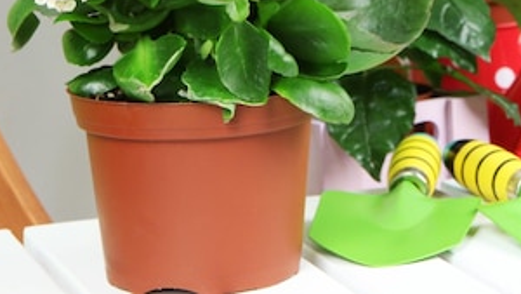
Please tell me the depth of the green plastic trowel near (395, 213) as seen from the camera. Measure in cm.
118.0
